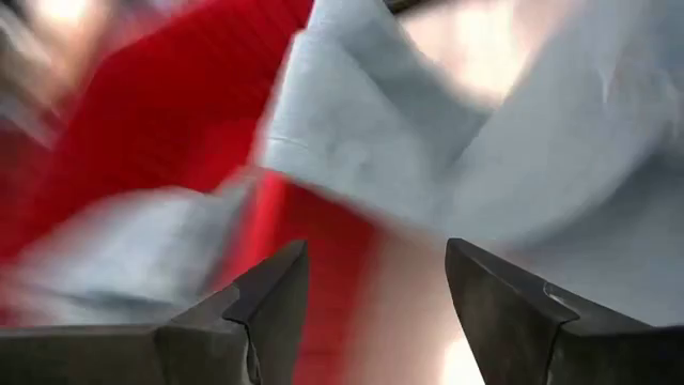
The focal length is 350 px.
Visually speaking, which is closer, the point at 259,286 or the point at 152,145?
the point at 259,286

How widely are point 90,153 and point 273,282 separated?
21.25 inches

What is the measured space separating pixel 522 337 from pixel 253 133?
556mm

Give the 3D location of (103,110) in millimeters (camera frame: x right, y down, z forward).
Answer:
(-352, -123, 498)

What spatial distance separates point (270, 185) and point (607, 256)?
0.918 feet

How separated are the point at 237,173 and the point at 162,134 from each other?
0.490ft

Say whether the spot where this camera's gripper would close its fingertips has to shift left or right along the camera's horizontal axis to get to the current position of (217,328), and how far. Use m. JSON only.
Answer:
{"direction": "left", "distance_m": 0.031}

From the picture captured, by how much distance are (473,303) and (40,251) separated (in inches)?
20.49

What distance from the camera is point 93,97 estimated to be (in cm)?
48.7

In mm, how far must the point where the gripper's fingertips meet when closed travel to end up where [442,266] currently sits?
271

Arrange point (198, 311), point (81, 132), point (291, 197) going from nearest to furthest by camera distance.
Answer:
point (198, 311)
point (291, 197)
point (81, 132)

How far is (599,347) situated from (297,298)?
0.205 ft

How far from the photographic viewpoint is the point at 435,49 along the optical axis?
49.2 cm

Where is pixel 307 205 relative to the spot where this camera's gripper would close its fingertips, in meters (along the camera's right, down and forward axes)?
(-0.037, -0.012, 0.140)

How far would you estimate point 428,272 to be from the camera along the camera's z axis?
0.364 meters

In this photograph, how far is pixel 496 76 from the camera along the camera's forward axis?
420 mm

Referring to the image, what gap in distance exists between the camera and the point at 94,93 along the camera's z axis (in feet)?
1.596

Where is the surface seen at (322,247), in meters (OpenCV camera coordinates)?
(-0.018, 0.041, 0.272)

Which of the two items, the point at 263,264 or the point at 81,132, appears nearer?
the point at 263,264

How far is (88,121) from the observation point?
48.1cm

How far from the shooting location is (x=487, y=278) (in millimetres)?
79

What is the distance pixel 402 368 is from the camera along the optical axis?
13.30 inches

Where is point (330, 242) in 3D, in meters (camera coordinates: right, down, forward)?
(-0.012, 0.038, 0.285)

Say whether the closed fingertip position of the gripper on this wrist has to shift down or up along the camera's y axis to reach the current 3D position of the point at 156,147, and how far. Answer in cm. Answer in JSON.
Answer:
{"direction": "up", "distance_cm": 9.8}

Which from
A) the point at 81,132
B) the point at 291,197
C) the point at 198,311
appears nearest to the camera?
the point at 198,311

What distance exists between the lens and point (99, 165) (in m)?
0.492

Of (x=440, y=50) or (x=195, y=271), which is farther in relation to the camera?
(x=440, y=50)
